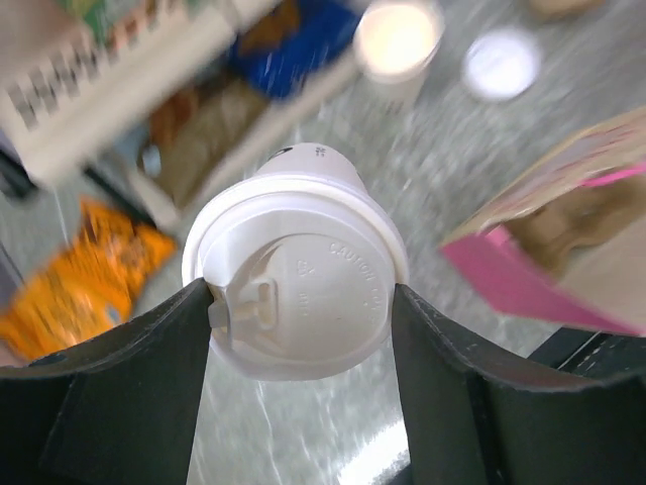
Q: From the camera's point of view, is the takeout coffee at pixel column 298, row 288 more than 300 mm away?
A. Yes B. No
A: B
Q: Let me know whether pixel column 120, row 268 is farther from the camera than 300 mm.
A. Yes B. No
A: A
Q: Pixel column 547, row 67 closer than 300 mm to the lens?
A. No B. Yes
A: A
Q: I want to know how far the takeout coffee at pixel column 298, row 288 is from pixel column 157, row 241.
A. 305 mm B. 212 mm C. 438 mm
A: C
